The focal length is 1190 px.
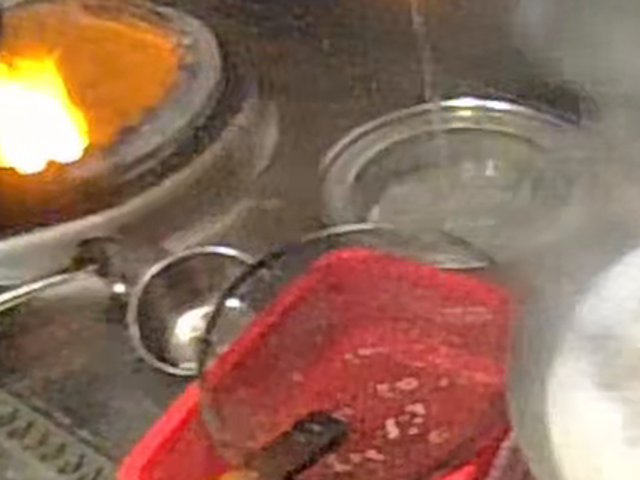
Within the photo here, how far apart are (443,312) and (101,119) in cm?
70.6

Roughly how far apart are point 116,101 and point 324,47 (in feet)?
1.761

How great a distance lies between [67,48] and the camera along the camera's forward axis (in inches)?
63.86

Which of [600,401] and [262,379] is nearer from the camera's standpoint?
[600,401]

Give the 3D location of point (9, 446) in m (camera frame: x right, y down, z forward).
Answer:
(-0.272, 0.183, 1.083)

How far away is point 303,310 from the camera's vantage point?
111.4 cm

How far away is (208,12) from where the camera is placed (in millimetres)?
2111

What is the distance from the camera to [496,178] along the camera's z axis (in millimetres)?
1278

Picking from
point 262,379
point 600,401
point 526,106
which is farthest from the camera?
point 526,106

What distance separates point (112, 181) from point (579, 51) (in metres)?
0.536

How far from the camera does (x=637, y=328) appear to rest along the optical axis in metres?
0.908

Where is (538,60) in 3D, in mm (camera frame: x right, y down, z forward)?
(233, -191, 1259)

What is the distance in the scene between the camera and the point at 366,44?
206.8 cm

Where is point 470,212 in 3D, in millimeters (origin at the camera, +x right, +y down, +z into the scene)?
(163, -29, 1280)

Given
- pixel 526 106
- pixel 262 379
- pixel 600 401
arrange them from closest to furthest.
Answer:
pixel 600 401 → pixel 262 379 → pixel 526 106

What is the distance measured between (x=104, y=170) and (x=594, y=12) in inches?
22.22

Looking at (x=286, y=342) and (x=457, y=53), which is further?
(x=457, y=53)

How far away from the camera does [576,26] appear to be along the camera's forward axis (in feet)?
4.062

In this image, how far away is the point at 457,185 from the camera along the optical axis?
4.214 feet

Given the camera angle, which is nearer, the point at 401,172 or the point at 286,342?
the point at 286,342

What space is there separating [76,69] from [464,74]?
0.573 meters

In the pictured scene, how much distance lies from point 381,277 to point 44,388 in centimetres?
35.5

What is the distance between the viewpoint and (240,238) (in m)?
1.383
